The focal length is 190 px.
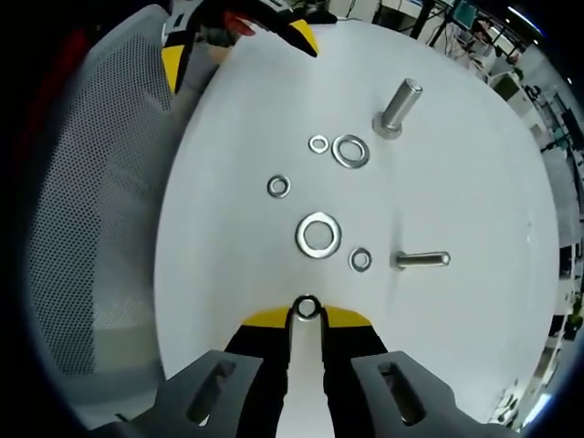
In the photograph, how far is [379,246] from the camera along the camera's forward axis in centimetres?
14.9

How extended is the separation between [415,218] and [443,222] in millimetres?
38

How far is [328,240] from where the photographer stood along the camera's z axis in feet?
0.483

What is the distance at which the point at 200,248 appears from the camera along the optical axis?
5.68 inches

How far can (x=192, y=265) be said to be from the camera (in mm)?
142

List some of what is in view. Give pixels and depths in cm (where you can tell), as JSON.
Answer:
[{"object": "small upright bolt", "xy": [422, 260], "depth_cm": 10.9}, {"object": "small washer", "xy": [307, 307]}, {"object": "desk", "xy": [229, 109], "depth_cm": 17.1}]

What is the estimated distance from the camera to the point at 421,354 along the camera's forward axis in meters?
0.129

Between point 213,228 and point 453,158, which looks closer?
point 213,228

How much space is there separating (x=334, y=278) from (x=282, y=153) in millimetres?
113

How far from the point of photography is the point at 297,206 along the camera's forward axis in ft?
0.501

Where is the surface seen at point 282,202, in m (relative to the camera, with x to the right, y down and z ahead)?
(-0.013, -0.017, 0.153)

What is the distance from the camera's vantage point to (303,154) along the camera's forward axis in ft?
0.530

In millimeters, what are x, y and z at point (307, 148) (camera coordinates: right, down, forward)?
(8, -66, 163)

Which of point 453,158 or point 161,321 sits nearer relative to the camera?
point 161,321

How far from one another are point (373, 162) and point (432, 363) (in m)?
0.221

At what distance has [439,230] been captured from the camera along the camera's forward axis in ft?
0.503

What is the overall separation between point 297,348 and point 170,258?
0.132 meters
